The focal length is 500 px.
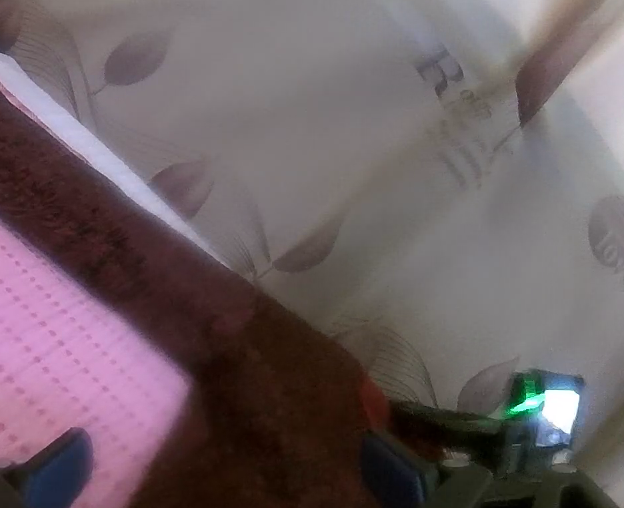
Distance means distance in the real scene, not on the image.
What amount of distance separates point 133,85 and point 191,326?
32.6 cm

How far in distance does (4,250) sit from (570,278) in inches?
20.56

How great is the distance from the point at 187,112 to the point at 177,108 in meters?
0.013

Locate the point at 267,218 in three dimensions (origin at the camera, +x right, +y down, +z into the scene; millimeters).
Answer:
(-44, -35, 492)

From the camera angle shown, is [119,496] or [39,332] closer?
[119,496]

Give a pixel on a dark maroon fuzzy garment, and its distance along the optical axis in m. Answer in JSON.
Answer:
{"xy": [47, 166], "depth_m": 0.252}

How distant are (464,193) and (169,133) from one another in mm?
304

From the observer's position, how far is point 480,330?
50.8 cm

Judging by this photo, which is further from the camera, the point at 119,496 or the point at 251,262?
the point at 251,262

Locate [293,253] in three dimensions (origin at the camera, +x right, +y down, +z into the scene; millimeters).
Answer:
(-18, -1, 492)

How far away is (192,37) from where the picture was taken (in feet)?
1.537

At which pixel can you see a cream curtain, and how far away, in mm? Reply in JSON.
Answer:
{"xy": [333, 73], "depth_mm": 471}

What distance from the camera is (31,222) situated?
0.751ft

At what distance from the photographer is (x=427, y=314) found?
19.92 inches

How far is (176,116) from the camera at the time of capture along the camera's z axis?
48.4cm

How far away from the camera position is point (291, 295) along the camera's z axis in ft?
1.625

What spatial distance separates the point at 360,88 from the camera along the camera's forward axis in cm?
47.3

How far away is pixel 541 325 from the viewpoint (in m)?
0.505

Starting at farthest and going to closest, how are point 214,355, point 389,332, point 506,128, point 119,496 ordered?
point 389,332
point 506,128
point 214,355
point 119,496
